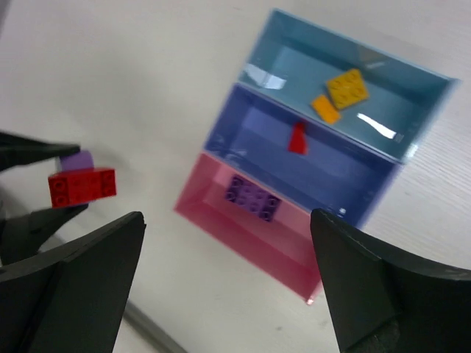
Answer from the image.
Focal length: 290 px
(1) If the gripper pushed the small red lego at (x=299, y=138) sideways away from itself, which way would the small red lego at (x=299, y=138) slide, right or left, from the camera's view?
Solution: right
(2) If you push the small red lego at (x=299, y=138) sideways from its right side, as seen from the camera, does it move toward the gripper or away from the gripper?
Solution: toward the gripper
